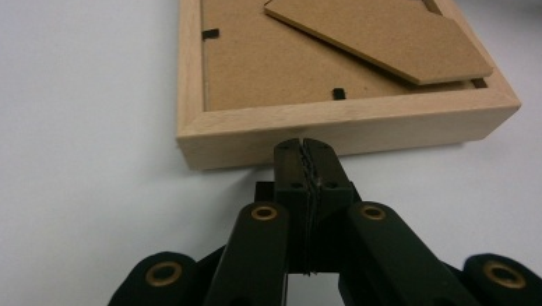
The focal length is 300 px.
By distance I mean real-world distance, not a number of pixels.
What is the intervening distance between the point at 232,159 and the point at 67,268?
6.8 centimetres

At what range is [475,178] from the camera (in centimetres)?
12.6

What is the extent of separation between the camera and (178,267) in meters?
0.058

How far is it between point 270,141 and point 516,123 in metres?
0.122

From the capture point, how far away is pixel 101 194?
117 millimetres

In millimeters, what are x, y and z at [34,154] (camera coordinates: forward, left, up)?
(125, 98, -1)

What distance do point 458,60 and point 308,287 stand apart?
98 mm

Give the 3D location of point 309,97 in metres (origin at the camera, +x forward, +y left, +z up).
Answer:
(0.114, -0.014, 0.021)

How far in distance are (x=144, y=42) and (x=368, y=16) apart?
0.113m

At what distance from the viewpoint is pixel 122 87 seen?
14.4 cm

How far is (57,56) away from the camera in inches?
6.02

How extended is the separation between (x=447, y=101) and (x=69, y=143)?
14.8cm

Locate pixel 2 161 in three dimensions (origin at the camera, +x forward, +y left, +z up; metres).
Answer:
(0.123, 0.110, -0.003)

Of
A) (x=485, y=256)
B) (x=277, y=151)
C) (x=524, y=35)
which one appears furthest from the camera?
(x=524, y=35)

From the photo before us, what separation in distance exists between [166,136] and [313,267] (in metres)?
0.086

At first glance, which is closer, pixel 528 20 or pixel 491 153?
pixel 491 153

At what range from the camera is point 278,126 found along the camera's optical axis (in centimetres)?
9.5

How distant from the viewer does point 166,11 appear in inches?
6.80

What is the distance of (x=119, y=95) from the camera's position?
0.142 metres

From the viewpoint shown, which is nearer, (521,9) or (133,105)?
(133,105)

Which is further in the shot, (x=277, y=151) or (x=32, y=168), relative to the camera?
(x=32, y=168)

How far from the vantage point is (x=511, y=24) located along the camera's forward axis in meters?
0.177

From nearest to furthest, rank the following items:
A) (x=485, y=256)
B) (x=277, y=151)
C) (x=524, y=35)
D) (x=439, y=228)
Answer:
(x=485, y=256)
(x=277, y=151)
(x=439, y=228)
(x=524, y=35)
